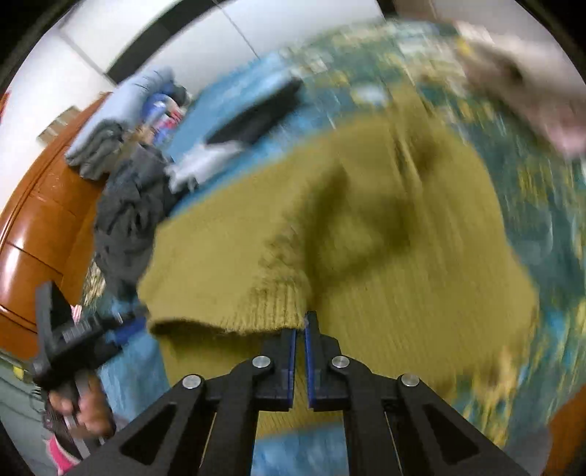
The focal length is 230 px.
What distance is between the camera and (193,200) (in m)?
0.392

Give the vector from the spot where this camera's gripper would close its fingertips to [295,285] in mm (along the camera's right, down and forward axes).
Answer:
(-2, -19, 6)

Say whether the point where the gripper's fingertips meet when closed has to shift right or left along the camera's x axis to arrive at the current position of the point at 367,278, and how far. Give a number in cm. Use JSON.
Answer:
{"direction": "right", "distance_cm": 5.2}

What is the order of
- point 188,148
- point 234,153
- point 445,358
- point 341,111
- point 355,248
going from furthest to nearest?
point 188,148, point 234,153, point 341,111, point 355,248, point 445,358

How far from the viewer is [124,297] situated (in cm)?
34.2

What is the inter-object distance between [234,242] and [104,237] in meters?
0.328

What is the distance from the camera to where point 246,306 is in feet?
0.433

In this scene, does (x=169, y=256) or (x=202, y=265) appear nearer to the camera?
(x=202, y=265)

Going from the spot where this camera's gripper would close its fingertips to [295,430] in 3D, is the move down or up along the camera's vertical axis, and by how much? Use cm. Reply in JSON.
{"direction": "down", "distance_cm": 10.6}

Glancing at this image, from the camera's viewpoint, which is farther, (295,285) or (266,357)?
(295,285)

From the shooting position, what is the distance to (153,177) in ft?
1.277

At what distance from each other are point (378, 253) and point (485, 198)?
0.295 ft

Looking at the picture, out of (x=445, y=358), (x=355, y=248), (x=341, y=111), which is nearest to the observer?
(x=445, y=358)

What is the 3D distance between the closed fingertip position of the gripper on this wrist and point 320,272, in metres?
0.052

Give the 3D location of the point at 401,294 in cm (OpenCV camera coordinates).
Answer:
(7.4, 2.6, 14.5)

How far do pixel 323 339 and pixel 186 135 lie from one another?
0.894 metres

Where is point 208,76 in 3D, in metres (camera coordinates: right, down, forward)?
(-0.682, -1.404, 1.227)

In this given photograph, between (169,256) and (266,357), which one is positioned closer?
(266,357)

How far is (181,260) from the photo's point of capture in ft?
0.784

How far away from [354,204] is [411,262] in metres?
0.061

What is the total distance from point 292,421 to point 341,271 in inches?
5.13

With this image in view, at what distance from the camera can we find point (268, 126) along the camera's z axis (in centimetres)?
35.2

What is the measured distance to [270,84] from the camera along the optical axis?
1.784ft

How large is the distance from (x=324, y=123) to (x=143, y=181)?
1.241 ft

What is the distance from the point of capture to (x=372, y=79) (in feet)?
1.041

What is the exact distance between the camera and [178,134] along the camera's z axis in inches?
30.87

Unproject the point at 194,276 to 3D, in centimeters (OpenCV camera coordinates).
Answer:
(-10.1, 1.9, 20.6)
